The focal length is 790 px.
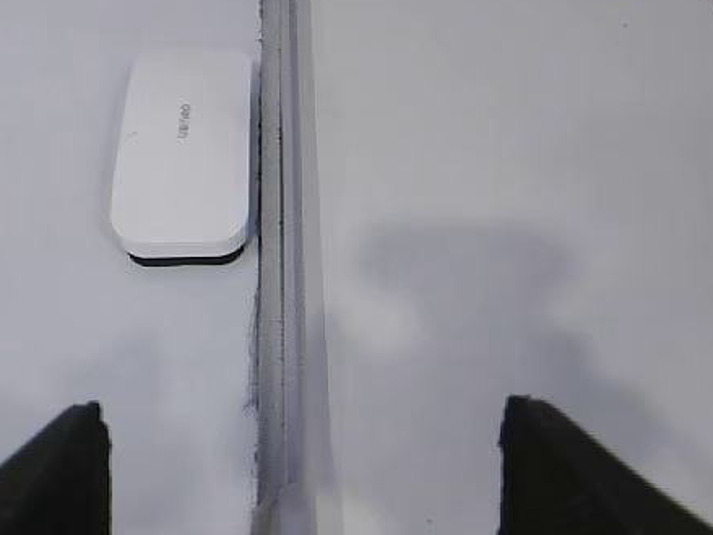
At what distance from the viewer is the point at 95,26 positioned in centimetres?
47.6

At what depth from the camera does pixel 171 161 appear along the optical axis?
0.371 metres

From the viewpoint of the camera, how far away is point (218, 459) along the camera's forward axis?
12.33 inches

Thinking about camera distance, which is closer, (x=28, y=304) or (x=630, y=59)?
(x=28, y=304)

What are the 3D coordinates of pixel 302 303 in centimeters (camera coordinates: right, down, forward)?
(-2.5, 1.7, 36.9)

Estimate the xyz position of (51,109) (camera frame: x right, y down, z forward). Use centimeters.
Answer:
(-16.6, -8.6, 42.9)

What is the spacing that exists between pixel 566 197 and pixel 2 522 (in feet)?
1.231

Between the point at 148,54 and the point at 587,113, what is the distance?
9.65 inches

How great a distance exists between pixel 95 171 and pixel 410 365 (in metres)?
0.189

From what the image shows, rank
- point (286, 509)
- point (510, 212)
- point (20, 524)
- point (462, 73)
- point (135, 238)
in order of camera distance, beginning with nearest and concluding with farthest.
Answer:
point (20, 524), point (286, 509), point (135, 238), point (510, 212), point (462, 73)

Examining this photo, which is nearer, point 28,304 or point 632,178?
point 28,304

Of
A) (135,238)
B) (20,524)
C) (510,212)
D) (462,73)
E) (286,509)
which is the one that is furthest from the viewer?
(462,73)

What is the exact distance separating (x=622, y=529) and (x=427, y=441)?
0.833 feet

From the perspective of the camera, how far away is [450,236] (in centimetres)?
40.1

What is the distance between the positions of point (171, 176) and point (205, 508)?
15.2 cm

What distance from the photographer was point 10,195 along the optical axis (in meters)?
0.390

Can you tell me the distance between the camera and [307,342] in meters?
0.359

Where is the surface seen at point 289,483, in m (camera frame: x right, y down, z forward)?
(-0.026, 0.083, 0.304)

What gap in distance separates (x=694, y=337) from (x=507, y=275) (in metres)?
0.087

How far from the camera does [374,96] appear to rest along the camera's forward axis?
462 millimetres

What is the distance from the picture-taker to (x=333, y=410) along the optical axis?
0.339m

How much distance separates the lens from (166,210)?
13.95 inches
